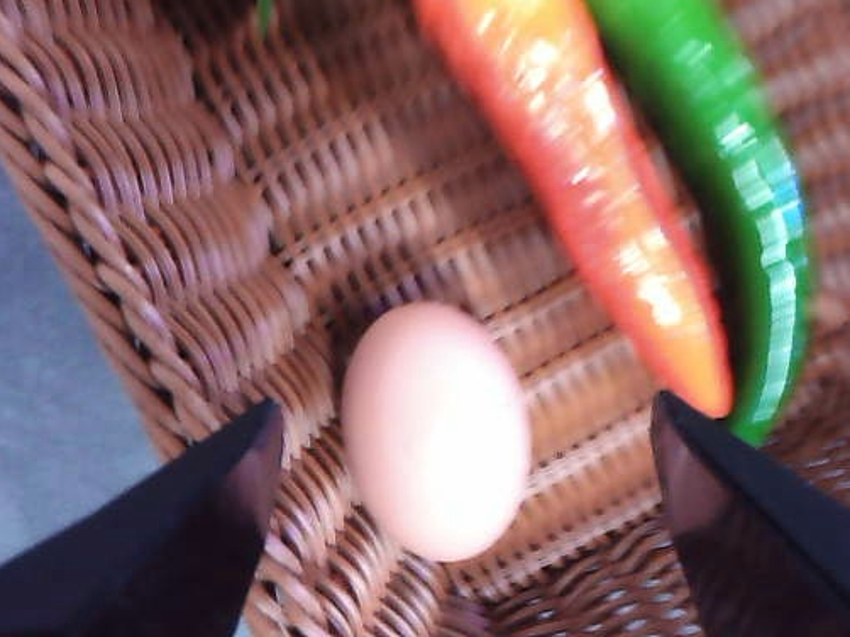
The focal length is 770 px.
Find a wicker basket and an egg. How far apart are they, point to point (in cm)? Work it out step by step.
Wicker basket: at (237, 195), depth ≈ 19.7 cm
Egg: at (432, 404), depth ≈ 17.1 cm
Difference across the image ≈ 7.0 cm
Depth difference = 19.7 - 17.1 = 2.6 cm
Distance = sqrt(difference across the image^2 + depth difference^2) = sqrt(7.0^2 + 2.6^2) = 7.5 cm
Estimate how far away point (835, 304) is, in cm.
22.5
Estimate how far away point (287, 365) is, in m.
0.184
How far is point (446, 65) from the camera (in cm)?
19.3
